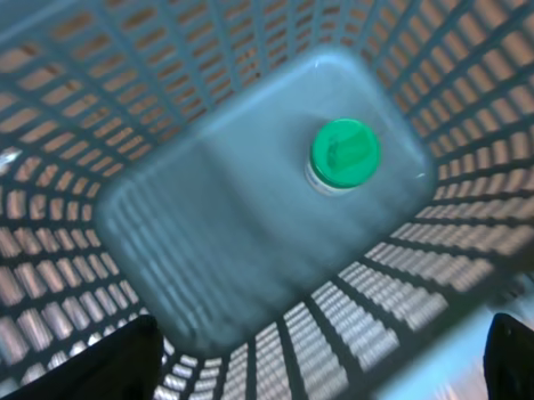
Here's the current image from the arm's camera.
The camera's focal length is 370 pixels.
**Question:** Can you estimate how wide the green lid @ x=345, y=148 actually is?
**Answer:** 7 centimeters

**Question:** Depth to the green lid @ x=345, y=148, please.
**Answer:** 35 centimeters

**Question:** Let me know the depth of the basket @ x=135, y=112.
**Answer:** 33 centimeters

